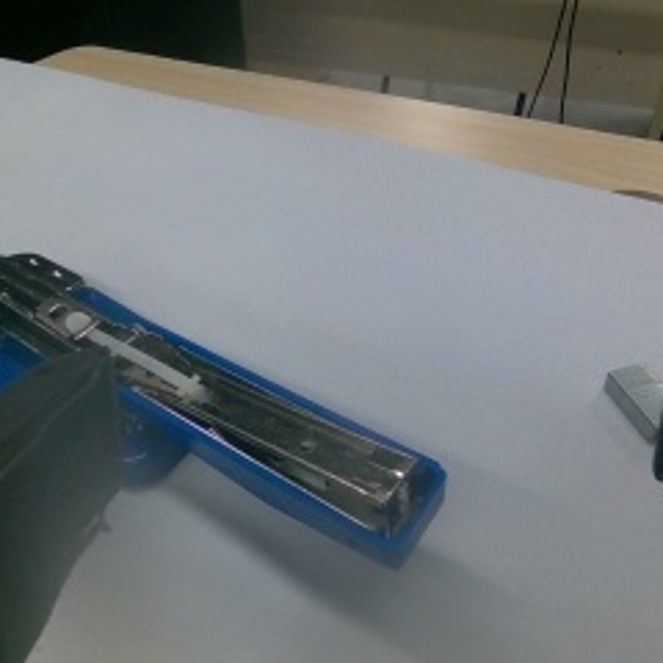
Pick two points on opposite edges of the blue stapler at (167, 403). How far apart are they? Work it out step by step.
Physical size ≈ 4.5 cm
Opposite edges: (128, 478), (197, 346)
Size in pixels = √((197 - 128)² + (478 - 346)²) = 149 px
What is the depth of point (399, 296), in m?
0.23
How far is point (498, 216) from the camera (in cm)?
26.9
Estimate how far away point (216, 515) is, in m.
0.17
